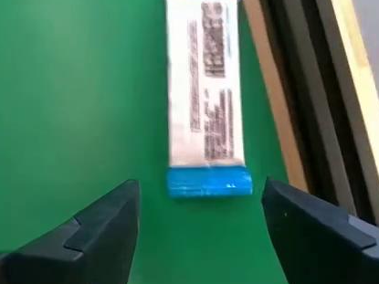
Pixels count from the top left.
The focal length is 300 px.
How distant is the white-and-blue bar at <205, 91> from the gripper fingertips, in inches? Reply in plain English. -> Measured at the fingertips, my distance to the white-and-blue bar at <205, 91> is 1.6 in.
